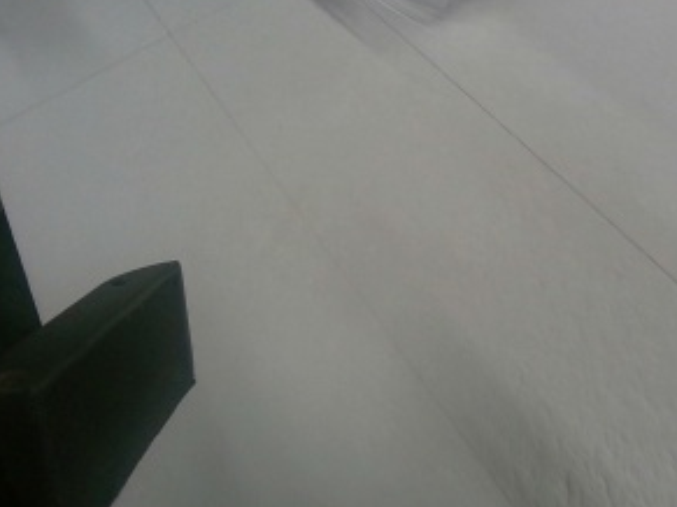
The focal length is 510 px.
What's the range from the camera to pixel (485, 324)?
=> roughly 17.3 centimetres
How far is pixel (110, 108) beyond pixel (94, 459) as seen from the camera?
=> roughly 19.5 centimetres
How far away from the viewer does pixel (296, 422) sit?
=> roughly 17.3 centimetres
